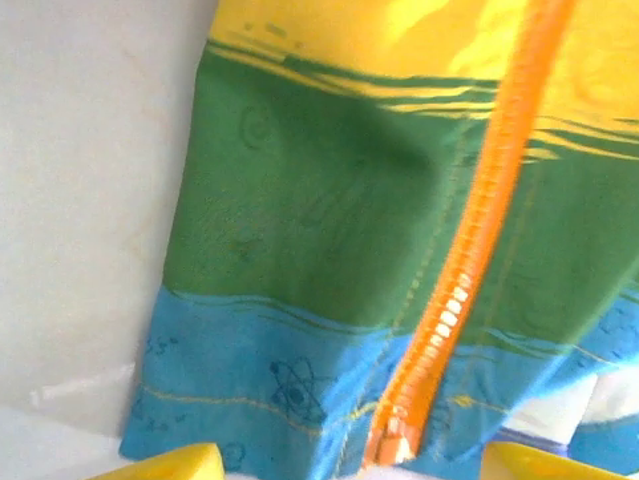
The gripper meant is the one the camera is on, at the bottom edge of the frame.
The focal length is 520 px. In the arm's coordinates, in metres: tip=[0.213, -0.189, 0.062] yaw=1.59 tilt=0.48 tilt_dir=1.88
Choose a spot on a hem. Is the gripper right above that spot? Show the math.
Hem: pixel (263, 410)
Where the gripper would land: (294, 396)
Offset right in the image: about -0.005 m
Offset up in the image: about -0.007 m
Image right, in the arm's axes = (cos(yaw), sin(yaw)) = (cos(1.59), sin(1.59)) = (-0.019, 1.000)
Image up, in the arm's axes = (-sin(yaw), cos(yaw)) = (-1.000, -0.019)
Move = offset right * image right + offset up * image up = -0.005 * (-0.019, 1.000) + (-0.007) * (-1.000, -0.019) = (0.007, -0.005) m
New position = tip + move = (0.213, -0.189) + (0.007, -0.005) = (0.220, -0.194) m
Distance to move = sqrt(0.007^2 + (-0.005)^2) = 0.009 m
Lined up (within 0.02 m)? 0.009 < 0.02, so yes
